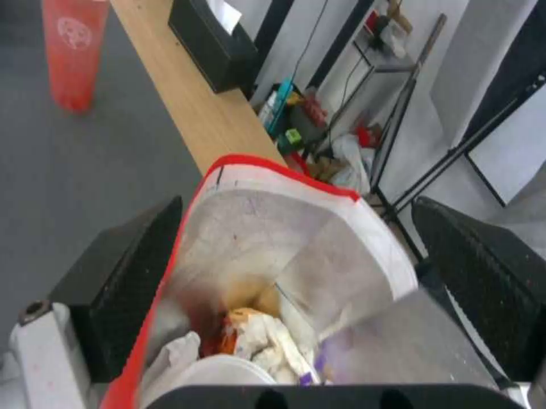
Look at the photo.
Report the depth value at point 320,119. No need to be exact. 126 centimetres.
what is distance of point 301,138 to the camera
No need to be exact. 123 centimetres.
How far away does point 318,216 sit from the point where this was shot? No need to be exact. 29 centimetres.
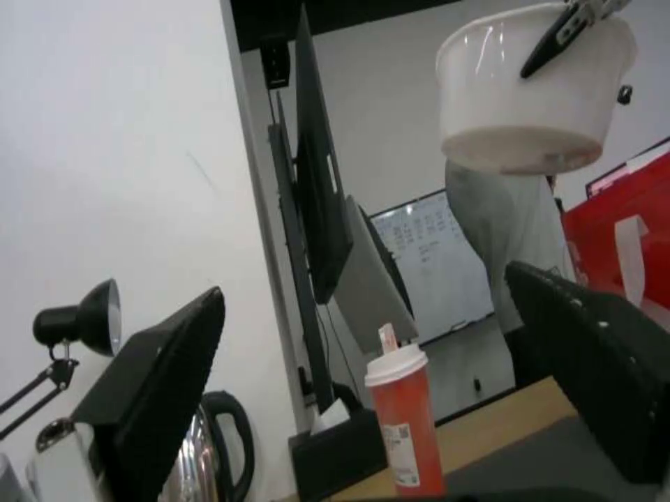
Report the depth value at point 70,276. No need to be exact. 85 centimetres.
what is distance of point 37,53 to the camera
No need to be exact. 93 centimetres.
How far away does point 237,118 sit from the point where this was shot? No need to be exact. 95 centimetres.
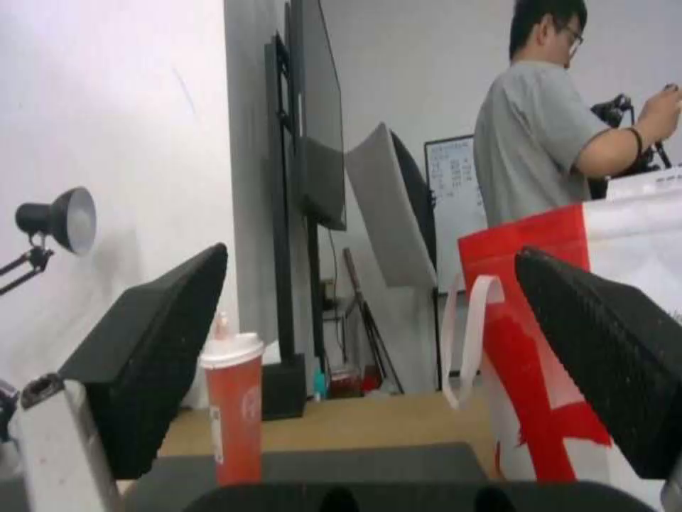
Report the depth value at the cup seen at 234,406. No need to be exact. 47 centimetres.
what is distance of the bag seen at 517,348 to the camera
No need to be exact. 36 centimetres.
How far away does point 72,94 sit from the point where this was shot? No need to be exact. 99 centimetres.
